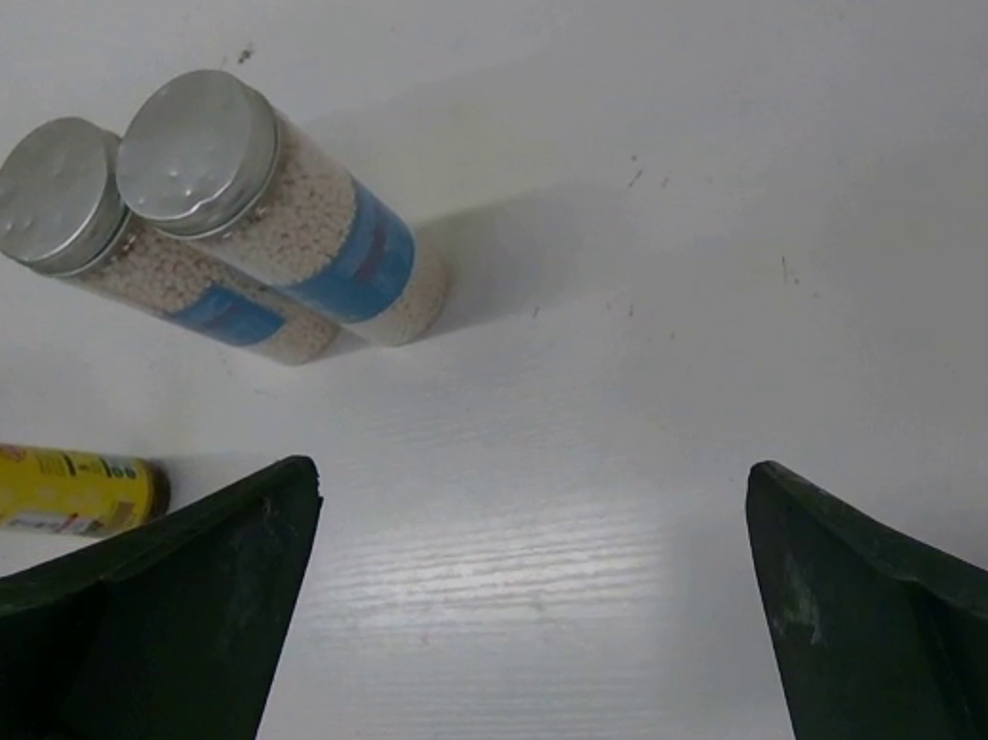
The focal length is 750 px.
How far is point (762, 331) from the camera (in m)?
0.33
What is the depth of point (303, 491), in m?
0.14
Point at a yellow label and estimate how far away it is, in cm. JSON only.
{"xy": [35, 489], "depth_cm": 33.2}
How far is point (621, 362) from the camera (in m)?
0.34
